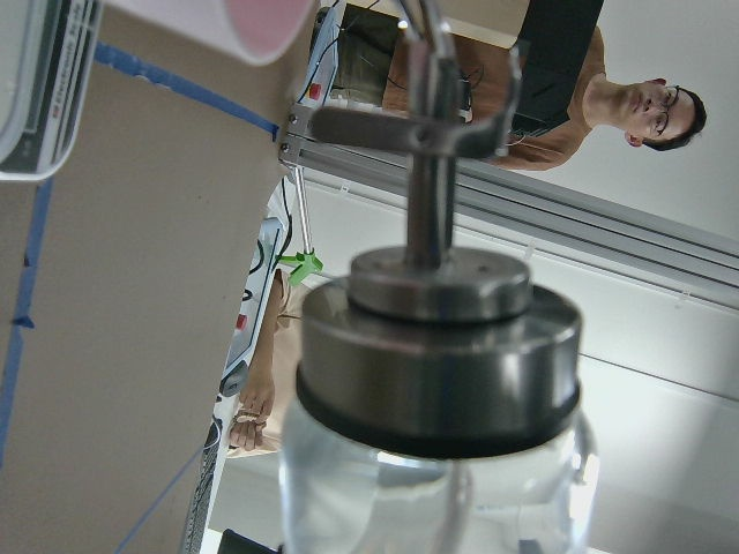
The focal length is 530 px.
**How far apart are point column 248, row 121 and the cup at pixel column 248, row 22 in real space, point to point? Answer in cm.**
41.9

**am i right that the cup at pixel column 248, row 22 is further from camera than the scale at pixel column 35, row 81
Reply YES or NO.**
NO

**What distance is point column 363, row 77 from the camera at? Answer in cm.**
161.7

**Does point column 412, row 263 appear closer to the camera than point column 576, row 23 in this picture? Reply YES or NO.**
YES

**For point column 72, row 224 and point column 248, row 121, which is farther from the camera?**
point column 248, row 121

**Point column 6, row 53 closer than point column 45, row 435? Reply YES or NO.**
YES

